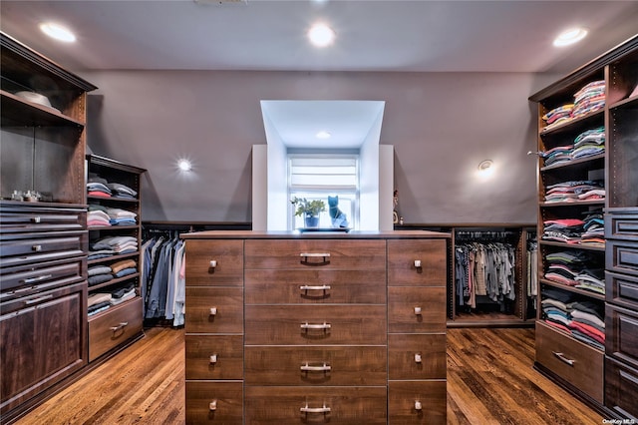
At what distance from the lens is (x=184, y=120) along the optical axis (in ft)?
8.80

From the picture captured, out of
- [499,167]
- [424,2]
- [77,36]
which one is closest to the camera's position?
[424,2]

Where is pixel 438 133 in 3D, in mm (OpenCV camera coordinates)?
(1218, -810, 2773)

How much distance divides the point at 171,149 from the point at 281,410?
2.60m

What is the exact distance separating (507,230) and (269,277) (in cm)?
326

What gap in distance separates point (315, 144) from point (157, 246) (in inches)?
91.2

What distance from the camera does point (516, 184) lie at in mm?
3043

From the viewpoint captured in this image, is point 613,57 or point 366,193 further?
point 366,193

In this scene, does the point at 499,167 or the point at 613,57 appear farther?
the point at 499,167

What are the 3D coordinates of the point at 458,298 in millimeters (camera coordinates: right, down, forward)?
(1639, 1017, 3197)

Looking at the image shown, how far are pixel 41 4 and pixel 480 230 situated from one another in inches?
174

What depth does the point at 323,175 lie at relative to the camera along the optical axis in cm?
391

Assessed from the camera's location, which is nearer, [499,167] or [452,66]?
[452,66]

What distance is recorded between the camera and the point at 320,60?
219cm

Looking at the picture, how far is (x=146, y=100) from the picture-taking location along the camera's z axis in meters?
2.56

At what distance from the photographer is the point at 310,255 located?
1.45 meters

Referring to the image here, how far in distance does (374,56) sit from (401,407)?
2364 mm

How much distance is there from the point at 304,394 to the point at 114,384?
1600mm

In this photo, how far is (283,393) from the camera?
1.44 m

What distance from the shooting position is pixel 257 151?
2859mm

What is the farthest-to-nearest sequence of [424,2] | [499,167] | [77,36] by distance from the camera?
[499,167]
[77,36]
[424,2]

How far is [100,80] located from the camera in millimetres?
2432

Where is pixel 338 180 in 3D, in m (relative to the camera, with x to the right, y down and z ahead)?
(0.28, -0.47, 3.91)
